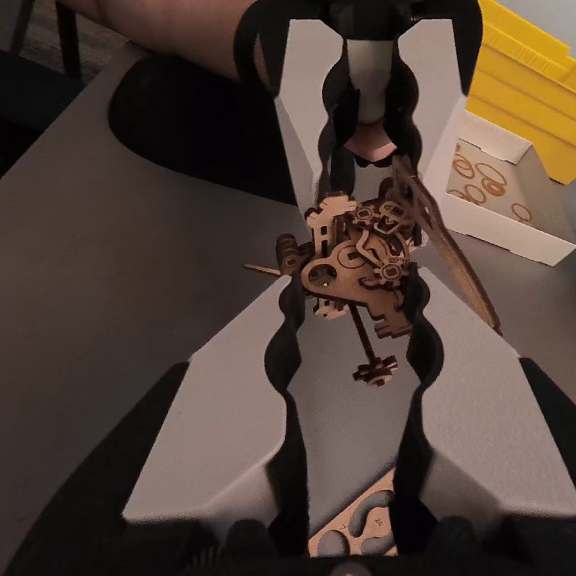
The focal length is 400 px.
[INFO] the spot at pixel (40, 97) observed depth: 46.2 cm
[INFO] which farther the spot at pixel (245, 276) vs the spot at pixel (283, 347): the spot at pixel (245, 276)
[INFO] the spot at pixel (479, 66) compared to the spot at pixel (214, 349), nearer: the spot at pixel (214, 349)
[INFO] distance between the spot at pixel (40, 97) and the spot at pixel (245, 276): 34.1 cm
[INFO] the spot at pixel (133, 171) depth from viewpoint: 29.3 cm
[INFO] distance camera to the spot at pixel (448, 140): 15.6 cm
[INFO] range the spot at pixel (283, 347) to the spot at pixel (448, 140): 11.2 cm
